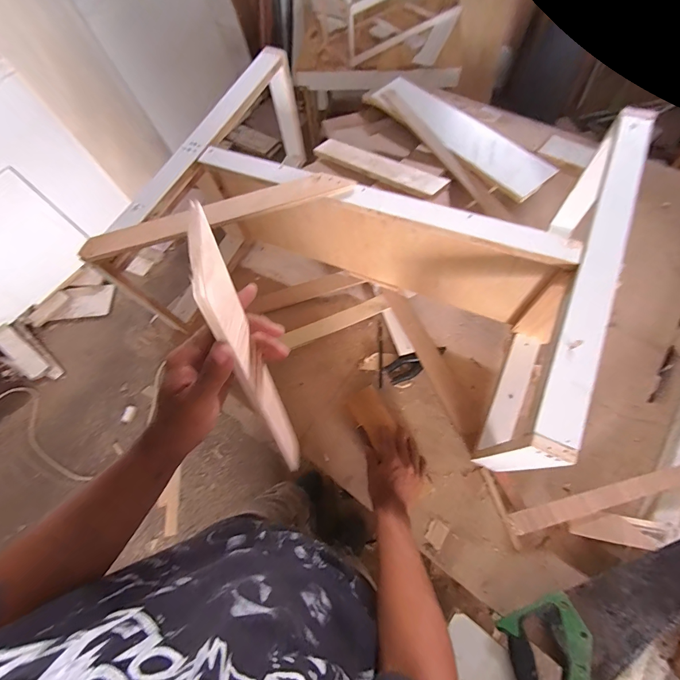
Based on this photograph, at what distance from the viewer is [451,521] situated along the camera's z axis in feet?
2.051

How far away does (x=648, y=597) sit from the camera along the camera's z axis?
1.709 feet

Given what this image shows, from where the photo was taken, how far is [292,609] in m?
0.359

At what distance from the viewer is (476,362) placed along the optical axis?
0.752m

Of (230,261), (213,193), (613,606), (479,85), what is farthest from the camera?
(479,85)

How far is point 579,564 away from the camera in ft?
1.863

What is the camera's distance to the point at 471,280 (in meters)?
0.660

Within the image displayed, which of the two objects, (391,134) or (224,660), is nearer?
(224,660)

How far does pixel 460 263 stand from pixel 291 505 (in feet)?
2.142

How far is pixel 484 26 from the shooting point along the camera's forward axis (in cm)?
195.9

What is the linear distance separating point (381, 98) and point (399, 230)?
59.9 cm

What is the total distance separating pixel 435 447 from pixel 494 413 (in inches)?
5.21

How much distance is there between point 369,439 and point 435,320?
0.310m

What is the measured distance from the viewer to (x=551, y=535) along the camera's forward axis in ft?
1.984

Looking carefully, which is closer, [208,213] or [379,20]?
[208,213]

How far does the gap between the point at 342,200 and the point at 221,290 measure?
0.391 meters

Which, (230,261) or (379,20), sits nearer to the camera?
(230,261)

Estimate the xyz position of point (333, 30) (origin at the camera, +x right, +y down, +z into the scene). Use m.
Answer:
(-0.029, -1.375, 1.522)

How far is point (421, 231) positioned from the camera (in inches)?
23.14

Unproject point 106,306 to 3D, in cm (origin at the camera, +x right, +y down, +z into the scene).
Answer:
(-114.5, -16.5, 167.9)

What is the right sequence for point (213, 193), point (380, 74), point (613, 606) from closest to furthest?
point (613, 606)
point (213, 193)
point (380, 74)

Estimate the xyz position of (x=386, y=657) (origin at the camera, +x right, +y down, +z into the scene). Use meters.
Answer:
(0.052, 0.355, 0.382)

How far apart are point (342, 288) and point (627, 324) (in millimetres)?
648
